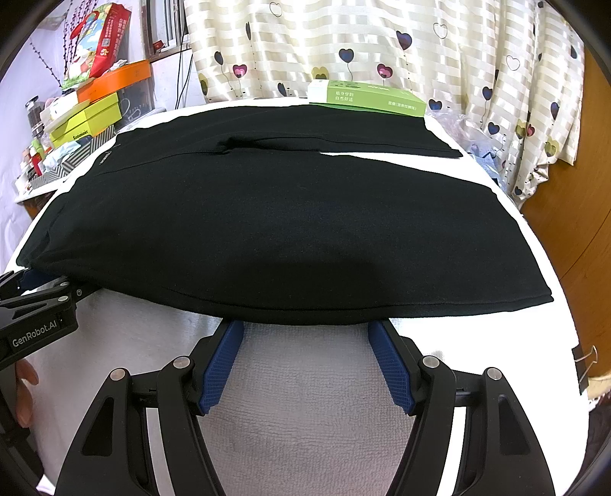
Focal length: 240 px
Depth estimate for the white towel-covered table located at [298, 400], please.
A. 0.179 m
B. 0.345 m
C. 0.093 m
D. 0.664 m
C.
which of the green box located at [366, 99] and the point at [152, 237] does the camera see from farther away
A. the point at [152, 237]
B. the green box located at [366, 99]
B.
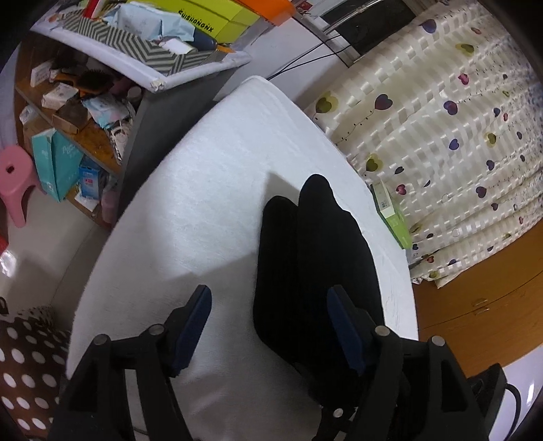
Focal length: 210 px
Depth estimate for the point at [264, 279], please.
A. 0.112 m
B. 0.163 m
B.
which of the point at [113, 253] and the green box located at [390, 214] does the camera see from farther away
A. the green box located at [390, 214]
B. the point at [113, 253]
A.
